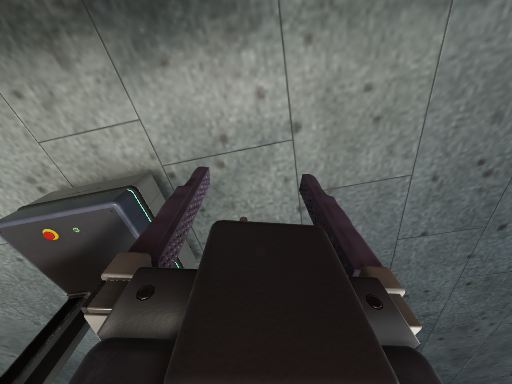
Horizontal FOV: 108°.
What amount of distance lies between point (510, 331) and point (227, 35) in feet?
9.367

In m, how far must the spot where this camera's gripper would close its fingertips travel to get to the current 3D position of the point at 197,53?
0.649

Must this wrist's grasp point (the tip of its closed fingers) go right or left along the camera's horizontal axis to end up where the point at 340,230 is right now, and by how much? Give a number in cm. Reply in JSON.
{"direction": "right", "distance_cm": 4.5}

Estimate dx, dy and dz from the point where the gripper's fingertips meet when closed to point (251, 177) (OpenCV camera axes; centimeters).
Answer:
(-2.0, -5.2, 66.1)

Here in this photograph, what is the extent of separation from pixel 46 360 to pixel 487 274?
7.290 ft

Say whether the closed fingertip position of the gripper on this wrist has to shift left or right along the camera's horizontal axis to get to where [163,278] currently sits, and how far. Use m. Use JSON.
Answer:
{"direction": "left", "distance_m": 0.028}

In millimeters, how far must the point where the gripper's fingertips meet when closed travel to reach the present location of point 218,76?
621

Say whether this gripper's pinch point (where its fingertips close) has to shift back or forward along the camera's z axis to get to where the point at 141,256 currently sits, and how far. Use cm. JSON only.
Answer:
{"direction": "back", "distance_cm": 9.6}

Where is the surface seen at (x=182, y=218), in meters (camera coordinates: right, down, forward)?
(-0.040, 0.014, 0.102)

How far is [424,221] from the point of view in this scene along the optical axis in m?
0.956

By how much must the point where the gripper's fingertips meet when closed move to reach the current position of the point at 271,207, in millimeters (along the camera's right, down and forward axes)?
(75, 87, 741)

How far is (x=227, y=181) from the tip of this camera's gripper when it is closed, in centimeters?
68.3

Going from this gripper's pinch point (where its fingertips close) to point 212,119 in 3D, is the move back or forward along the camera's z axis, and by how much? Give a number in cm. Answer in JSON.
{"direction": "forward", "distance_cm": 54.1}

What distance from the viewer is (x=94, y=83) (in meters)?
0.649

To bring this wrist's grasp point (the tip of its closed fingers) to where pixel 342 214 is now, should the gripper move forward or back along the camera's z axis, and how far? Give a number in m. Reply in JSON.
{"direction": "back", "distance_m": 0.055}

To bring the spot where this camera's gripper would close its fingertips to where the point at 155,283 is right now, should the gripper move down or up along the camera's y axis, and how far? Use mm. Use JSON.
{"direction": "down", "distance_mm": 39}

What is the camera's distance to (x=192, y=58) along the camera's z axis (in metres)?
0.615

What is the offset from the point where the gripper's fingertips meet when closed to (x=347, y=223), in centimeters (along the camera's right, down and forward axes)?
(5.2, 3.0, -6.2)

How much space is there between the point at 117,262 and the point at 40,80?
98.5 cm

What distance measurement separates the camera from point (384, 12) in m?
0.562
